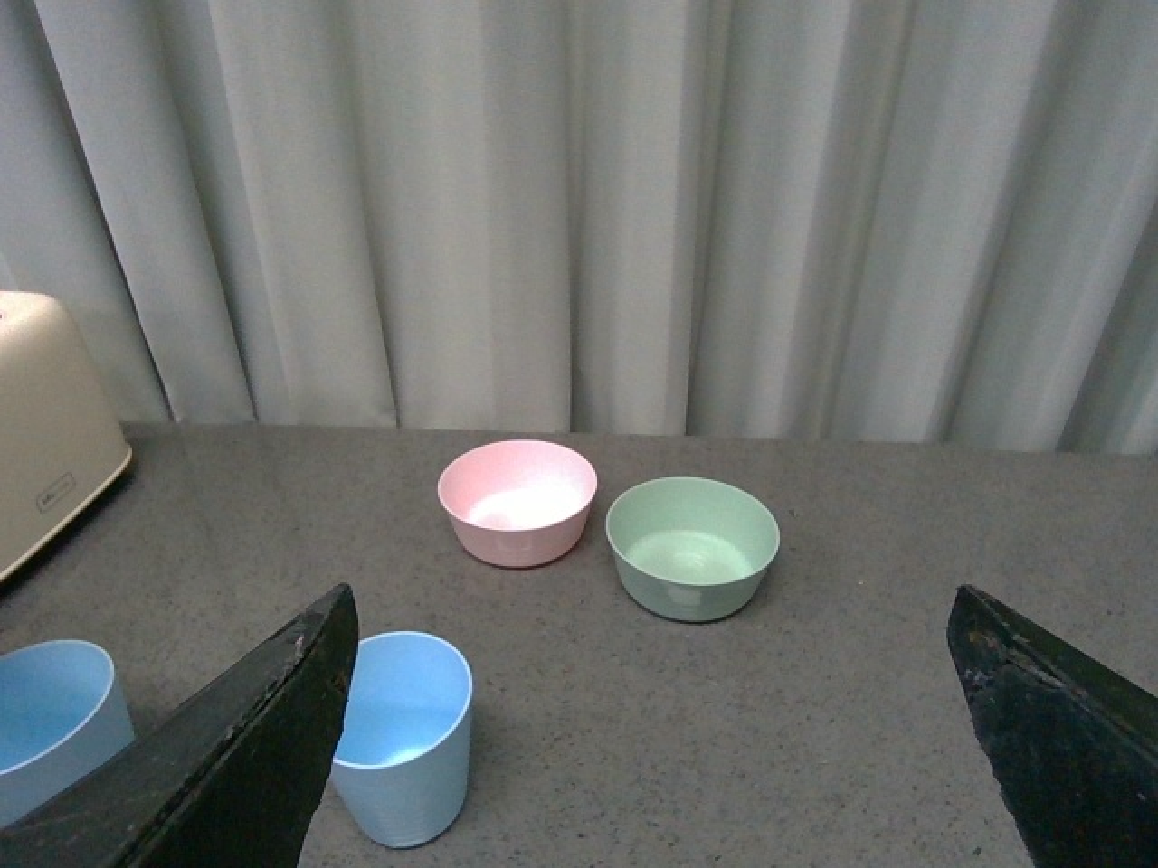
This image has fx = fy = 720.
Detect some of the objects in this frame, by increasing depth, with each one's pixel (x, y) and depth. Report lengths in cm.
1. light blue cup: [400, 762]; 29.9 cm
2. light blue cup: [64, 713]; 36.2 cm
3. light green cup: [684, 548]; 54.0 cm
4. cream toaster: [62, 442]; 54.6 cm

